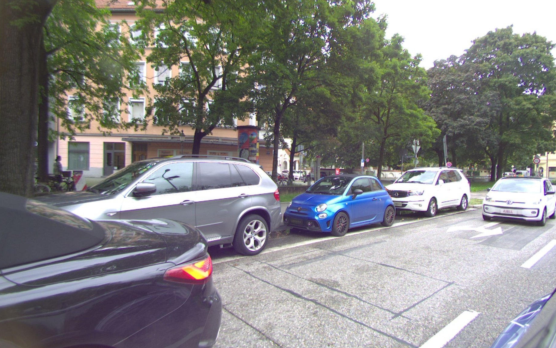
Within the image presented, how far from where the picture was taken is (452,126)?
28.7 m

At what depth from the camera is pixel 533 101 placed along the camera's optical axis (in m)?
27.9

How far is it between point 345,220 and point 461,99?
91.5 ft

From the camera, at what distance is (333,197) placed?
7285 millimetres

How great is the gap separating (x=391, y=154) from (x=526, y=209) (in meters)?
42.5

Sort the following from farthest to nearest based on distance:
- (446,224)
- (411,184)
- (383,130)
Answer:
1. (383,130)
2. (411,184)
3. (446,224)

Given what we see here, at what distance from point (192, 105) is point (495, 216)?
16.9 meters

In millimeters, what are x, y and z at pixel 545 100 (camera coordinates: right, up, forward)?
(24707, 6559, 27669)

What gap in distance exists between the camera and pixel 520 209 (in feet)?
30.2

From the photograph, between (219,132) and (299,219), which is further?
(219,132)

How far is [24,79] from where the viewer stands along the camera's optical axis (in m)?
7.92

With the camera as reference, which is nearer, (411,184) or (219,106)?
(411,184)

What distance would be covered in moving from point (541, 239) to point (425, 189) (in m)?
3.86

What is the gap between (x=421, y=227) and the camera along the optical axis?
8.34 m

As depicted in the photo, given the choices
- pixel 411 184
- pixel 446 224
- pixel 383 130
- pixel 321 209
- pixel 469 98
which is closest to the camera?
pixel 321 209

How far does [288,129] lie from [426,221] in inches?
366

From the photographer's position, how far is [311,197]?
7.56 meters

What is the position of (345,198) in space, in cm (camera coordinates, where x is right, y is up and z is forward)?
(166, -58, 745)

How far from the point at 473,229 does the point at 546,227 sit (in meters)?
2.53

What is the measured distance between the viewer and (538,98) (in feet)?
90.9

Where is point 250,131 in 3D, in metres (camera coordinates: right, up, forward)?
(-1.75, 2.54, 18.82)

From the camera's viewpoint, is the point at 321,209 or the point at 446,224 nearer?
the point at 321,209

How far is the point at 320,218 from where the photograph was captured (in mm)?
7027
